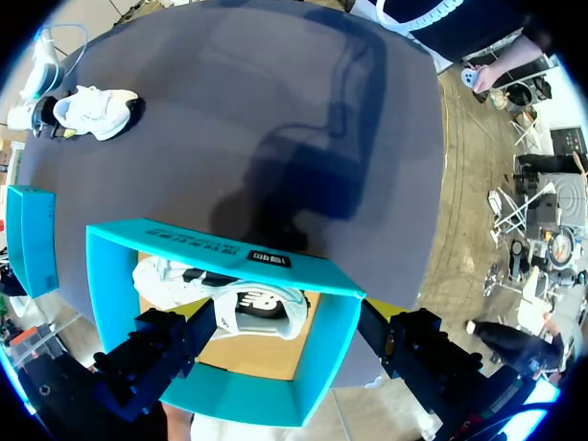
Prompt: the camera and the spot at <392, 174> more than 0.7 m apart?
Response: No.

